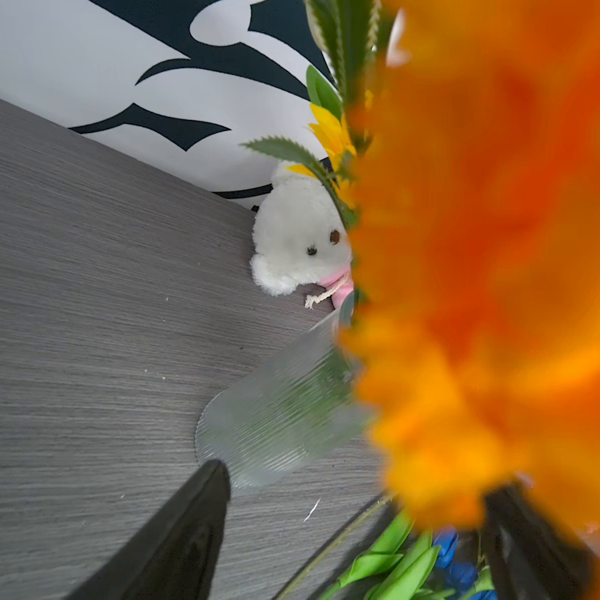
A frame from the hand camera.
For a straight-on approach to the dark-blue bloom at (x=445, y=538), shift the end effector 10.5 cm right and 29.3 cm down.
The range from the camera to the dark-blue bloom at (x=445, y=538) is 35.4 cm.
